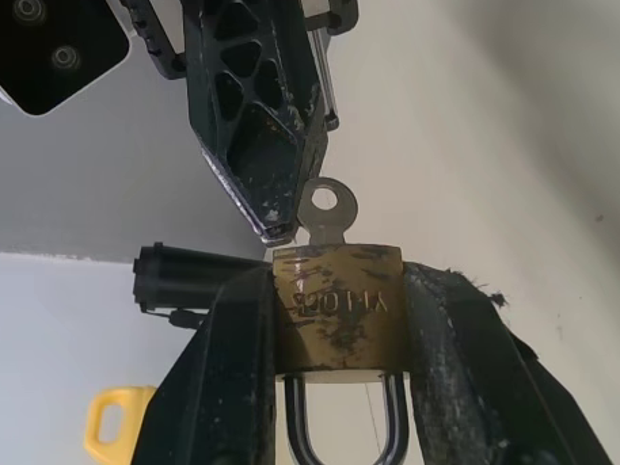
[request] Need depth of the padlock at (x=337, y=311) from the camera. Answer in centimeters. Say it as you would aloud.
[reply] nine centimetres
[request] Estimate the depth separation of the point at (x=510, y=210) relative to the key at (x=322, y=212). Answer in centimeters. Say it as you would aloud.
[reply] sixteen centimetres
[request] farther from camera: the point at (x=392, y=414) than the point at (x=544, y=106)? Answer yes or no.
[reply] no
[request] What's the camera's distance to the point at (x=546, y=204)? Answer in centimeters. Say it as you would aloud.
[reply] twenty-three centimetres
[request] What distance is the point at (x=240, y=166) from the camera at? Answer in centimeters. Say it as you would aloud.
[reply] eleven centimetres
